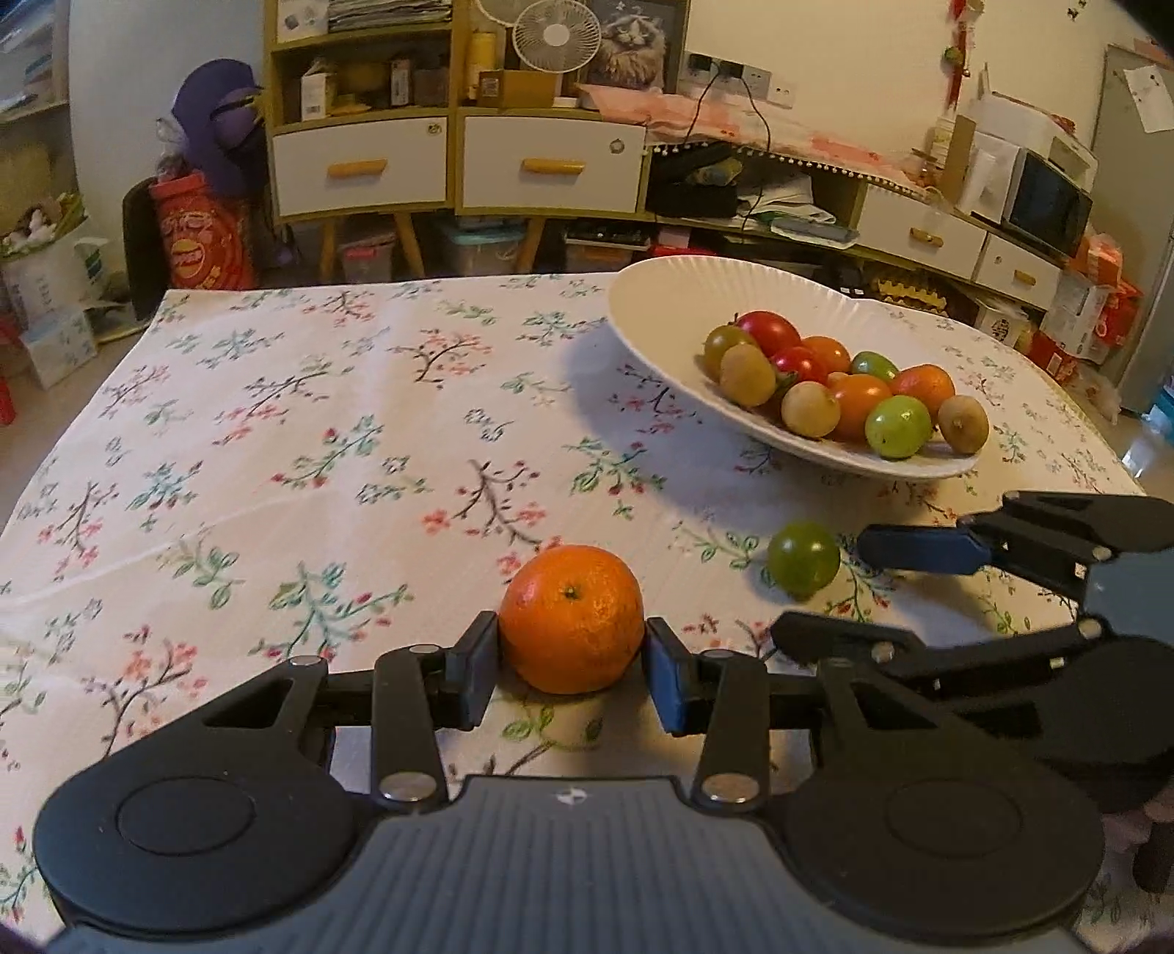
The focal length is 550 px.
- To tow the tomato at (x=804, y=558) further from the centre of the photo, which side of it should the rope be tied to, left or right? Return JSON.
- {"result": "right"}
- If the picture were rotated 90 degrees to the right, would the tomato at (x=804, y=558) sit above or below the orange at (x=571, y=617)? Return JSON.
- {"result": "below"}
